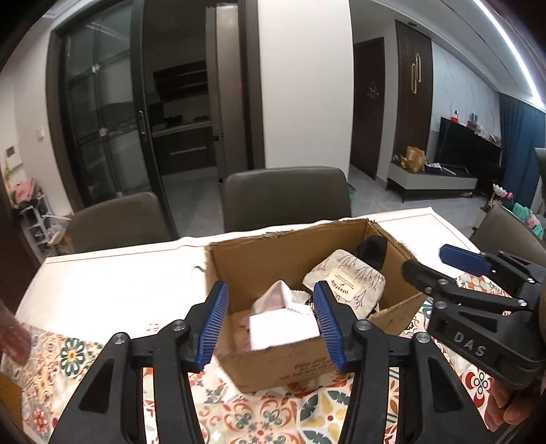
* **point (x=264, y=282) camera distance:** 0.299 m
* **point (x=177, y=206) camera distance:** 2.223 m
* **point (x=371, y=330) camera distance:** 0.071 m
* **point (x=202, y=383) camera distance:** 0.230 m
